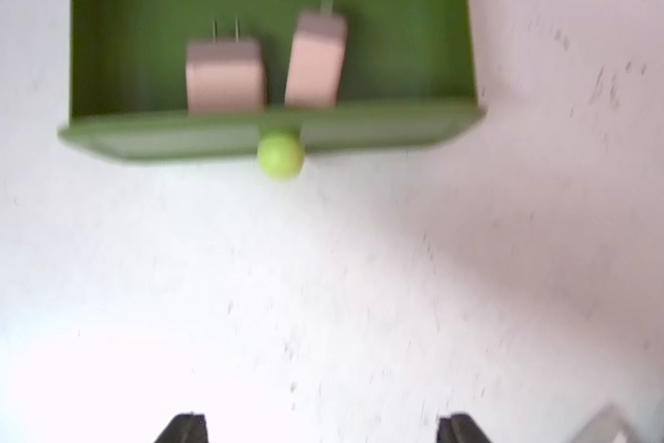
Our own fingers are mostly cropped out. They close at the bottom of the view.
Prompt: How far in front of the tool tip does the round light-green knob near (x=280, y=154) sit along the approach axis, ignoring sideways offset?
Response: About 12.9 centimeters, forward only.

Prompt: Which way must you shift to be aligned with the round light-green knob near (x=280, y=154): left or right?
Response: From what I can see, left.

